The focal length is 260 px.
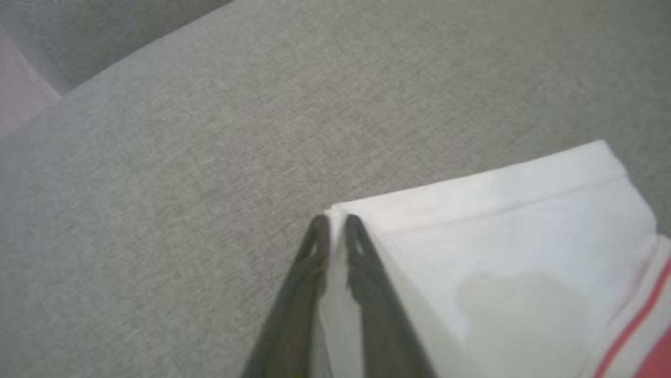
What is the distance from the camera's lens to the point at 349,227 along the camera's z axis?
3.65 inches

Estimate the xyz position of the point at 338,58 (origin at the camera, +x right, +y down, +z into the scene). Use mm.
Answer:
(2, -69, 124)

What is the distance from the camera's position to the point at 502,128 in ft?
0.366

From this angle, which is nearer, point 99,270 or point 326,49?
point 99,270

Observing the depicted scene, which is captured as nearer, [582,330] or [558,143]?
[582,330]

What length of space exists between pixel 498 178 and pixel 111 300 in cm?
16.1

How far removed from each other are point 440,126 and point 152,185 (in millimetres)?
127

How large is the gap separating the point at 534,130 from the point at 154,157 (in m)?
0.169

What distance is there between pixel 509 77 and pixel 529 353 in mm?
118

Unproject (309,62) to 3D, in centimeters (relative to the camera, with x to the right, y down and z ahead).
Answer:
(-1.2, -6.7, 12.4)

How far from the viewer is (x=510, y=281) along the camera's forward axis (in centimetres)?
9.4

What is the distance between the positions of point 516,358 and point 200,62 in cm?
18.8

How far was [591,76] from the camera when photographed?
0.389ft

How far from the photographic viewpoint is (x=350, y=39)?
0.127 meters

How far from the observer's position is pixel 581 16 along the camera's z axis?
0.423ft

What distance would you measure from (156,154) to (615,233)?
0.638 feet

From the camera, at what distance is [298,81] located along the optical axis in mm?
120

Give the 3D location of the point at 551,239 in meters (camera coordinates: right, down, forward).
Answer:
(0.084, 0.015, 0.097)

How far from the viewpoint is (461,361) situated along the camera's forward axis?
0.288 ft

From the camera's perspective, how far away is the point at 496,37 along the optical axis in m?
0.125

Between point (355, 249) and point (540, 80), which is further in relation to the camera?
point (540, 80)
